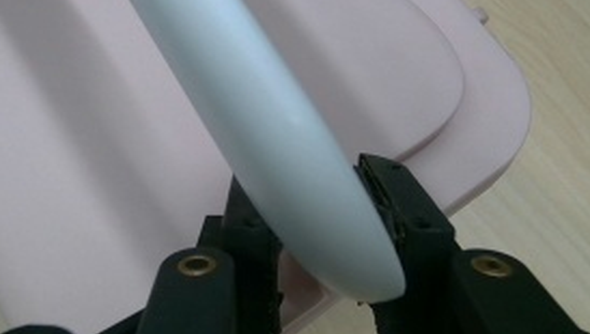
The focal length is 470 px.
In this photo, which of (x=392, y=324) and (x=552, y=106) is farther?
(x=552, y=106)

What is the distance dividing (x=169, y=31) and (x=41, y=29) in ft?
0.338

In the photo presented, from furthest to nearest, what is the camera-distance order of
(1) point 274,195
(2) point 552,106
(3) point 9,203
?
(2) point 552,106 > (3) point 9,203 > (1) point 274,195

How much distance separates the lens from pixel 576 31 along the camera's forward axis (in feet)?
1.008

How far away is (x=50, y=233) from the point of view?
0.383 feet

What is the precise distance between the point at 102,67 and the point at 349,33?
0.264 feet

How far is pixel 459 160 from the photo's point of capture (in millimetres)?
149

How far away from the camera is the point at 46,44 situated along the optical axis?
0.142 metres

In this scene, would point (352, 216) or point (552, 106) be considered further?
point (552, 106)

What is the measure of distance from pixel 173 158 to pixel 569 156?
0.830ft

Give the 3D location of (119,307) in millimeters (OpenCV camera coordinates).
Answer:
(-42, 34, 110)

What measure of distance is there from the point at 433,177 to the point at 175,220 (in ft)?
0.256

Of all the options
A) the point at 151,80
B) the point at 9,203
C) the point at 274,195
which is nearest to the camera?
the point at 274,195

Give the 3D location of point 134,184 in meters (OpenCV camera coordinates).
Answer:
(-0.044, 0.005, 0.126)

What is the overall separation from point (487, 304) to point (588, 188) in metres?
0.264

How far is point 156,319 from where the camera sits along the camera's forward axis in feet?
0.197

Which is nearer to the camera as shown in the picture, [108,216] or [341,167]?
[341,167]

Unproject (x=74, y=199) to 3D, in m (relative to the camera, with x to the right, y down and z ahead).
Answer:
(-0.059, 0.009, 0.122)

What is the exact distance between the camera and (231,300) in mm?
65

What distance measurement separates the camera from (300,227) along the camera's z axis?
71 mm

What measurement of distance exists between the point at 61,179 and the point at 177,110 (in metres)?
0.037

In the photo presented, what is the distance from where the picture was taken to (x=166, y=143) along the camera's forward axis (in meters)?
0.132

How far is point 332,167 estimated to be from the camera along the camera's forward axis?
0.070 m
